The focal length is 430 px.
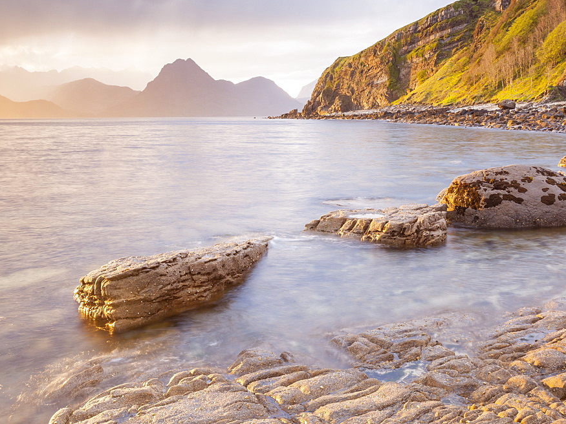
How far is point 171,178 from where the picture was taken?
25.8m

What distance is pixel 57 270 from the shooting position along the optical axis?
9850mm

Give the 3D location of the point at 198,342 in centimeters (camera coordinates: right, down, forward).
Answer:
(-129, 200, 652)

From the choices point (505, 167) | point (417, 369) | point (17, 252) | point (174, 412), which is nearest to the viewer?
point (174, 412)

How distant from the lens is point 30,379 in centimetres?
560

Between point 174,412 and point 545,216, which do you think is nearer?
point 174,412

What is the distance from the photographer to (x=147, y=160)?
36.5 metres

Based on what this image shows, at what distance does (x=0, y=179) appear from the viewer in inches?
1005

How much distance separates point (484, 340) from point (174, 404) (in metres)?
4.32

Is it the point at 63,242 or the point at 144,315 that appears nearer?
the point at 144,315

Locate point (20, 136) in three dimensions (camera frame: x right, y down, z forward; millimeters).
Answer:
(-48789, -14121, 79359)

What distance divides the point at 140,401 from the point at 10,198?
18159mm

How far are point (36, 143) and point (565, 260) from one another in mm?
65547

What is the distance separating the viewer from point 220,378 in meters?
5.16

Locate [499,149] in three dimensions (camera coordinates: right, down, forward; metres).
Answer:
(17.95, -5.17, 35.53)

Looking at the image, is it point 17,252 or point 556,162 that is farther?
point 556,162

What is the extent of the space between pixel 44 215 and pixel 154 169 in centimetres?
1518

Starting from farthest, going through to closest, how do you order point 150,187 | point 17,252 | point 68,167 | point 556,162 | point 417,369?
point 68,167 → point 556,162 → point 150,187 → point 17,252 → point 417,369

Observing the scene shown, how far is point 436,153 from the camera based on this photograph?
35.0 meters

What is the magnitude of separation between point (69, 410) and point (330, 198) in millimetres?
15080

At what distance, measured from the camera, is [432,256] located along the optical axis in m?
10.4

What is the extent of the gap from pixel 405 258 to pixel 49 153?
43.3 meters

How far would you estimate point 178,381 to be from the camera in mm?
5182
